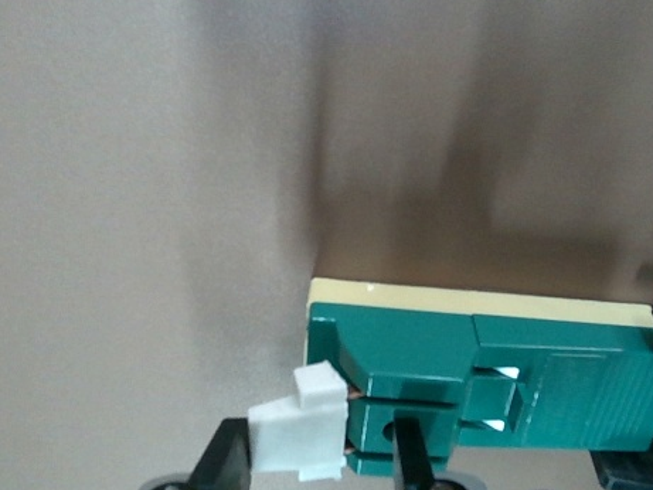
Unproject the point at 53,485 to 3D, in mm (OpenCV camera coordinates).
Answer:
(-116, 102, 235)

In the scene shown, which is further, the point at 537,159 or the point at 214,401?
the point at 214,401

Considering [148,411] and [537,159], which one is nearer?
[537,159]

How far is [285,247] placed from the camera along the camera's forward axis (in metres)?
0.180

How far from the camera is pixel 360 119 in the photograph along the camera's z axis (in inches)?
6.31

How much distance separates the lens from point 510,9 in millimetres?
145

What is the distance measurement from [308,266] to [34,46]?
101 millimetres

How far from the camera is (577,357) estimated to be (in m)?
0.160

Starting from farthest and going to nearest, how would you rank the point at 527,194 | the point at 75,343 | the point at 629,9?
1. the point at 75,343
2. the point at 527,194
3. the point at 629,9

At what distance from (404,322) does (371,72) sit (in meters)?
0.073

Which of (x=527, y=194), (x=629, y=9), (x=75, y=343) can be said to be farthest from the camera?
(x=75, y=343)

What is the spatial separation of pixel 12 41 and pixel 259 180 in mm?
78

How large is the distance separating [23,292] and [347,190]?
0.118 meters

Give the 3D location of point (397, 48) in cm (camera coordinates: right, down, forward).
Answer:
(2.0, -5.4, 15.1)

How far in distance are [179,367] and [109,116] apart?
9.2 cm

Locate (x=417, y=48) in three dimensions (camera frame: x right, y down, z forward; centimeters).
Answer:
(2.5, -5.4, 15.1)

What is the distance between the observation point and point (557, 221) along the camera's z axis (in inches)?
6.71

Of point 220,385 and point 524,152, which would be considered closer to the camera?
point 524,152

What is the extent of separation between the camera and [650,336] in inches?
6.48

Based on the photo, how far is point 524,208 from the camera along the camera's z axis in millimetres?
169

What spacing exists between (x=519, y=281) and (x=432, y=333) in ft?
0.135

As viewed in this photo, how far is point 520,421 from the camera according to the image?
0.171 m

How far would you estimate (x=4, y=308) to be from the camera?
196 millimetres
